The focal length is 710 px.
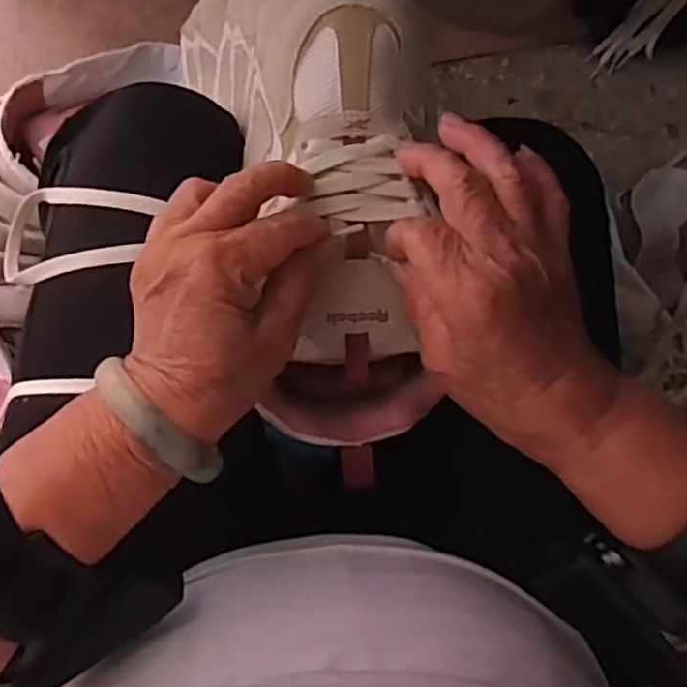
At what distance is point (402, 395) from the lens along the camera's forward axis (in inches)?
14.31

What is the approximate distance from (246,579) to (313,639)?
0.135 ft

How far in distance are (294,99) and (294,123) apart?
0.040 feet

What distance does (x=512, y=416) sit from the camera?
301 millimetres

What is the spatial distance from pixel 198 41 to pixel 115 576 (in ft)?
1.14

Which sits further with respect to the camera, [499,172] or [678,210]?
[678,210]

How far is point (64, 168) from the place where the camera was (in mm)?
362

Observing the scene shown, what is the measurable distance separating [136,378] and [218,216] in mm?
73

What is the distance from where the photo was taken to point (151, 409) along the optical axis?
27.4cm

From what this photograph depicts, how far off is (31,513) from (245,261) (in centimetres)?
12.2

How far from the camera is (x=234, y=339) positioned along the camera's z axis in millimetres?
273

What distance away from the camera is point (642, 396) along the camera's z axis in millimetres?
304

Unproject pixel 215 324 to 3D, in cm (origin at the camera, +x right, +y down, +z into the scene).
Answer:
(-5.1, -0.9, 26.9)

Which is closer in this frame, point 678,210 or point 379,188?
point 379,188

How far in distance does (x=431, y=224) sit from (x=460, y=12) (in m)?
0.61

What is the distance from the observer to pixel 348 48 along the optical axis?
322mm

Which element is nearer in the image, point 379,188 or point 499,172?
point 499,172

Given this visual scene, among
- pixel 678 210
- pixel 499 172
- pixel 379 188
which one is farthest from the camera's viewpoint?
pixel 678 210

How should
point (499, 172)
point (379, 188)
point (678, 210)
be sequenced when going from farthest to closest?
point (678, 210) → point (379, 188) → point (499, 172)

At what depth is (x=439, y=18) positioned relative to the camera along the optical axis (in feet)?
2.67

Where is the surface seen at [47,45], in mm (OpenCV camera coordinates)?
(-334, -337, 726)

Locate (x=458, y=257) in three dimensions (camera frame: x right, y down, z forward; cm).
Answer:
(4.5, -3.8, 29.4)

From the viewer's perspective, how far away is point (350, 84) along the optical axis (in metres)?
0.33
